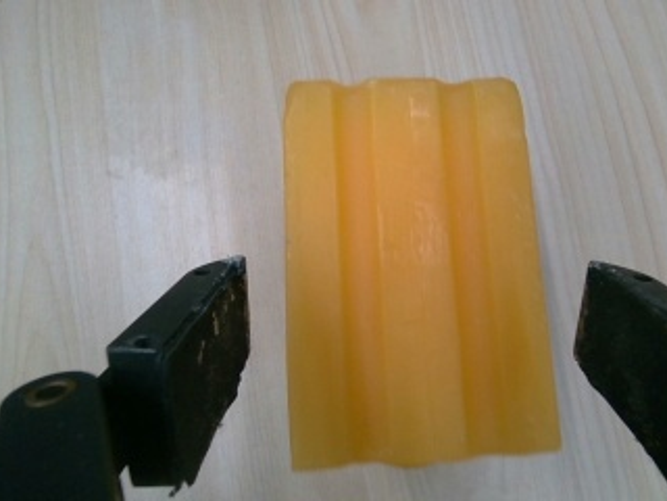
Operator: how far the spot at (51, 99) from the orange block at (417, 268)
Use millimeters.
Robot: 208 mm.
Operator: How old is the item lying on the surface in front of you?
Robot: I can't tell its age.
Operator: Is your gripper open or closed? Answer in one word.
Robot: Open
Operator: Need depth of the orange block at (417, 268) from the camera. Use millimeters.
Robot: 123 mm.
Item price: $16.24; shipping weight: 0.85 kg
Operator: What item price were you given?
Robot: The item price is $16.24.
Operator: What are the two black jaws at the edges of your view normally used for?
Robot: They are normally used for gripping and holding objects.
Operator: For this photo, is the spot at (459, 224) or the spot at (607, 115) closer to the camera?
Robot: The spot at (459, 224).
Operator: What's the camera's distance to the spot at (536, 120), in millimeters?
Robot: 220 mm.
